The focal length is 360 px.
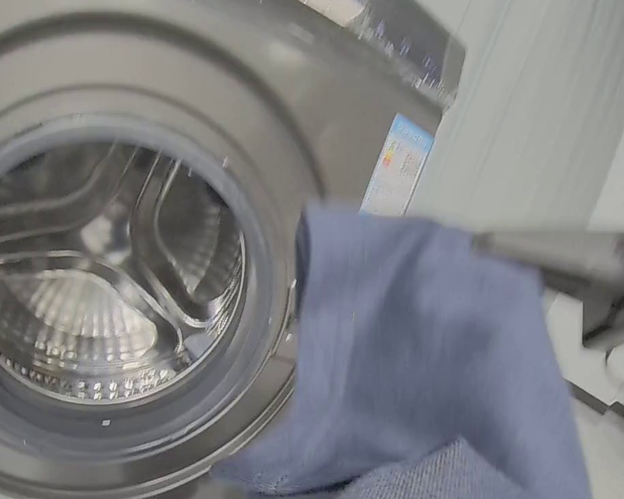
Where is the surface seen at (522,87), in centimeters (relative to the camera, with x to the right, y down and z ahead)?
(74.4, -66.0, 118.5)

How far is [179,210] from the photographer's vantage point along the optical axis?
595 mm

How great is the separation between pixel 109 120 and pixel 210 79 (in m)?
0.083

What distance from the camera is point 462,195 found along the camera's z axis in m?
1.203

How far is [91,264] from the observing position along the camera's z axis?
54.1 cm

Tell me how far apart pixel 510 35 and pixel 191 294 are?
1.296 m

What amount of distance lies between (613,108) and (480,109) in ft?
4.499

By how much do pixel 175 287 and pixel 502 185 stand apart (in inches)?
48.65

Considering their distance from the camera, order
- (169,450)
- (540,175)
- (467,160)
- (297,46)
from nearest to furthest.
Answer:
(297,46) → (169,450) → (467,160) → (540,175)

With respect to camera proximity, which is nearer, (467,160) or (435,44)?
(435,44)

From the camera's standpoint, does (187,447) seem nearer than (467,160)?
Yes

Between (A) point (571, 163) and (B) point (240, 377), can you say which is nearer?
(B) point (240, 377)

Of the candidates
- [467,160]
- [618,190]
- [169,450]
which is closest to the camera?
[169,450]

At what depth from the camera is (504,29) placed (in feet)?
3.490

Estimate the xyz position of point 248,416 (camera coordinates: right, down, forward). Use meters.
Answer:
(-0.083, 0.195, 0.400)

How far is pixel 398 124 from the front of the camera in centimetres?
37.6

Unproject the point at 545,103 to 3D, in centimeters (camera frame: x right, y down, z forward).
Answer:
(92.2, -67.0, 128.5)

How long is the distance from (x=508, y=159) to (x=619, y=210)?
128.8 centimetres

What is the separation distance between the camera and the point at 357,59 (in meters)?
0.329

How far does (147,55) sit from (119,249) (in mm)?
368

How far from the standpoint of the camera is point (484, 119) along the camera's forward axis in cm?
114.5

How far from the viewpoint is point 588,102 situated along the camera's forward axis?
1476 mm

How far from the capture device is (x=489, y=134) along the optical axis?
117.9 cm
